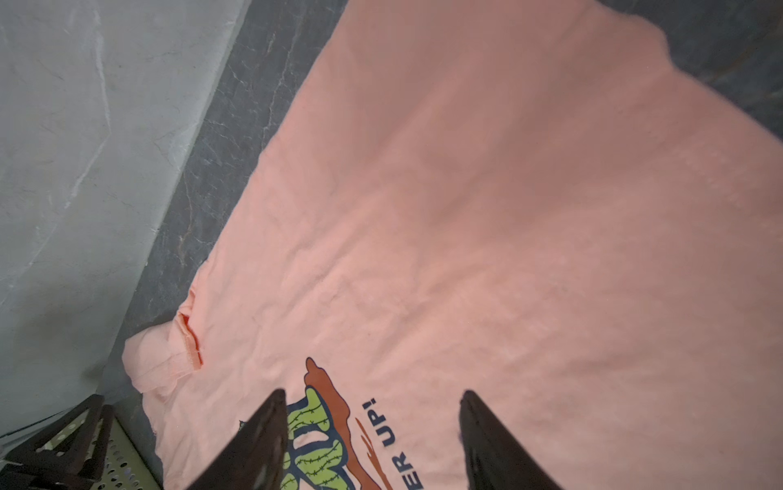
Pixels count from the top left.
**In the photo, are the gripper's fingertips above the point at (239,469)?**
yes

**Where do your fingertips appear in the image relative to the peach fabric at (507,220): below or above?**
below

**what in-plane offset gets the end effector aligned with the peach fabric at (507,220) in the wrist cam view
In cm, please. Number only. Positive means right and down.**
[7.3, -3.3]

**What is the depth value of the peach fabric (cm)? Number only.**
14.6

